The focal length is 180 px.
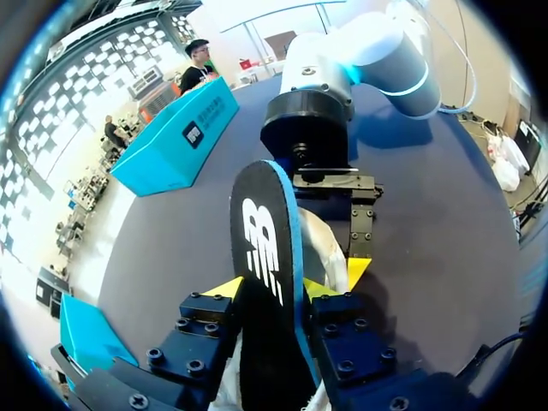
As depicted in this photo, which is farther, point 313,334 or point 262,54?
point 262,54

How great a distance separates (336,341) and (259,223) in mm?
74

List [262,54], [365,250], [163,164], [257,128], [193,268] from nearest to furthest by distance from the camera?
[365,250] → [193,268] → [163,164] → [257,128] → [262,54]

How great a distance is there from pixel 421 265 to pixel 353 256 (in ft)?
0.341

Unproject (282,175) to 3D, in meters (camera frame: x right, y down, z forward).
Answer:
(0.005, -0.018, 0.091)

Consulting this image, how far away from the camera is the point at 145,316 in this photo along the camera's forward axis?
0.753ft

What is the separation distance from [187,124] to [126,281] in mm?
397

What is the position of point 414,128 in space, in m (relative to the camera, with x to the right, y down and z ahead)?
(0.276, -0.157, 0.244)

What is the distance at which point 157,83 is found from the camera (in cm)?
193.1

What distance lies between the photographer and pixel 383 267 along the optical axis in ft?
0.538

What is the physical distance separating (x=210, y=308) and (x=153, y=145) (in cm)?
33.1

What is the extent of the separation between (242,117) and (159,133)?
0.901 ft

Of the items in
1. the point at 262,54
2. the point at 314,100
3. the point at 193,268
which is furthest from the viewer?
the point at 262,54

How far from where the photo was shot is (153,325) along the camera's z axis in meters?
0.214

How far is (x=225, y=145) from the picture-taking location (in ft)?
1.383

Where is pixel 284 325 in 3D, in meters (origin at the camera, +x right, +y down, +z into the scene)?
(0.006, 0.062, 0.082)

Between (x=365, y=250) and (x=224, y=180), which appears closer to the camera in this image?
(x=365, y=250)

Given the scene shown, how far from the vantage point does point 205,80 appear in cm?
124.1

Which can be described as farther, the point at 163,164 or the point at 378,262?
the point at 163,164

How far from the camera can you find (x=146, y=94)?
1.910 metres

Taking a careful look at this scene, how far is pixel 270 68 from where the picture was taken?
49.27 inches

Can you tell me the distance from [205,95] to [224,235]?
38.7 cm

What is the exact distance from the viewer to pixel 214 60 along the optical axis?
60.61 inches
